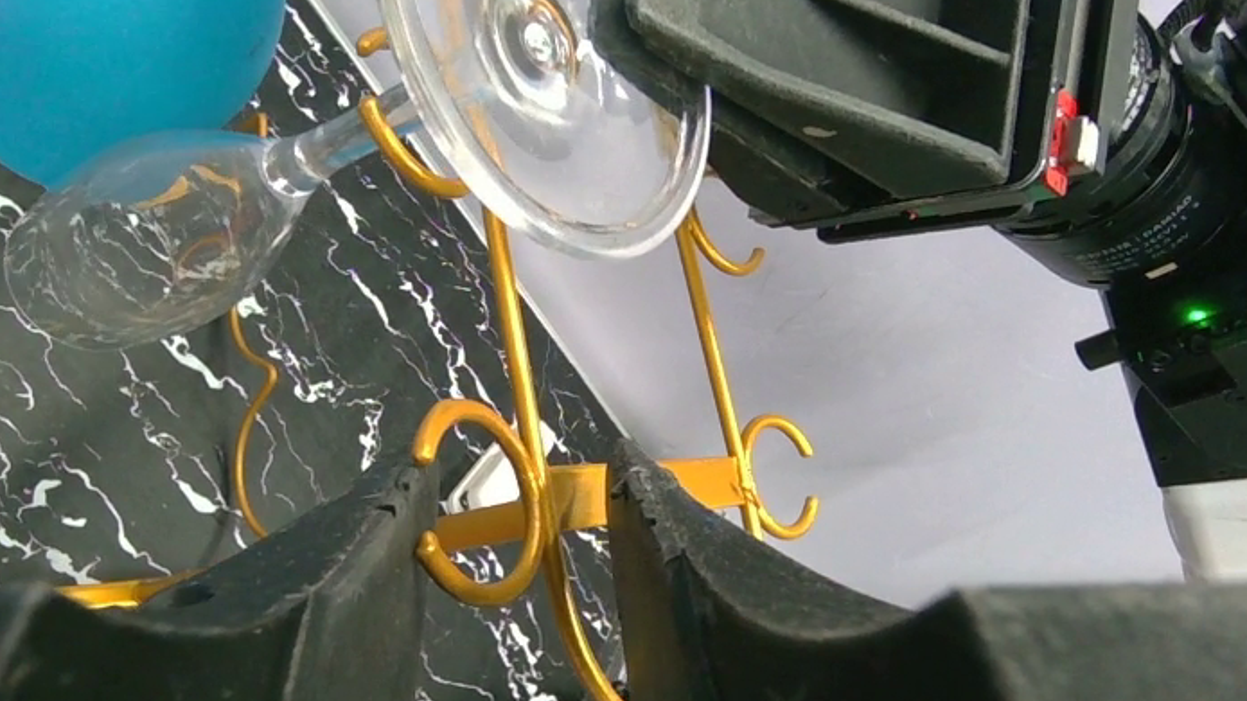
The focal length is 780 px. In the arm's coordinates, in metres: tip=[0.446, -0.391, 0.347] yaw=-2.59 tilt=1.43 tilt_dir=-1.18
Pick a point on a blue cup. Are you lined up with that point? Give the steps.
Blue cup: pixel (108, 18)
Going straight down, the gripper lands at: (518, 443)
Error right in the image ≈ -0.073 m
Error up in the image ≈ 0.124 m
Image right, in the arm's axes = (cos(yaw), sin(yaw)) = (cos(-2.59), sin(-2.59)) = (-0.852, -0.524)
Image up, in the arm's axes = (-sin(yaw), cos(yaw)) = (0.524, -0.852)
Move = error right × image right + error up × image up = -0.073 × (-0.852, -0.524) + 0.124 × (0.524, -0.852) = (0.127, -0.067) m
Goal = tip + move = (0.446, -0.391) + (0.127, -0.067) = (0.573, -0.458) m
Distance to move = √(0.127² + (-0.067)²) = 0.144 m
Lined up (within 0.02 m)? 0.144 ≥ 0.02, so no
